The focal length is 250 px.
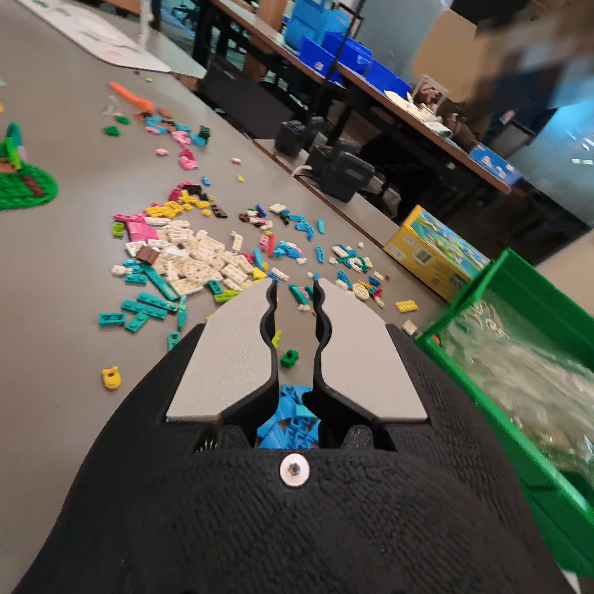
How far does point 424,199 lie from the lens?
178.2 cm

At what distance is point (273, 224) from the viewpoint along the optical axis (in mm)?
370

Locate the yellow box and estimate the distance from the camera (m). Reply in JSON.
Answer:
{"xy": [434, 254], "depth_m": 0.442}

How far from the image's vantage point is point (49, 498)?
4.91 inches

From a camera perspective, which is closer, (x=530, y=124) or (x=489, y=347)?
(x=489, y=347)

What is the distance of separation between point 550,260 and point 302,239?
4.054 m

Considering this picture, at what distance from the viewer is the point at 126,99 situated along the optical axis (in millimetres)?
398

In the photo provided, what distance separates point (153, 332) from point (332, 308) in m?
0.161

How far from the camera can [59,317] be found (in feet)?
0.573

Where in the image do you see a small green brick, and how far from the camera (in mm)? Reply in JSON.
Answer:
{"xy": [289, 358], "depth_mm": 233}

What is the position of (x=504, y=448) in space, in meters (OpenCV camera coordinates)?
(0.167, 0.122, 0.201)

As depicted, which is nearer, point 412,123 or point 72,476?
point 72,476

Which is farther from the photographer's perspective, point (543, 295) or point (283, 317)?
point (543, 295)

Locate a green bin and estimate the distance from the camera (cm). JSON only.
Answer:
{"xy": [501, 369], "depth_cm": 27.4}

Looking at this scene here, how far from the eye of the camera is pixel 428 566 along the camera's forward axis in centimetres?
3.9

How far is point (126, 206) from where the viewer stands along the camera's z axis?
0.264 meters

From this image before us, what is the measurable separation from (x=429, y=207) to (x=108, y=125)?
6.674ft

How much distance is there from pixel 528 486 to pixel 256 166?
540mm

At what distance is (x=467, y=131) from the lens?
168.9 centimetres

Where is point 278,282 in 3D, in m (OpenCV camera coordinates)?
(-0.021, -0.017, 0.290)

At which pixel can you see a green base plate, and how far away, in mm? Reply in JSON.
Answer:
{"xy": [25, 189], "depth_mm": 214}
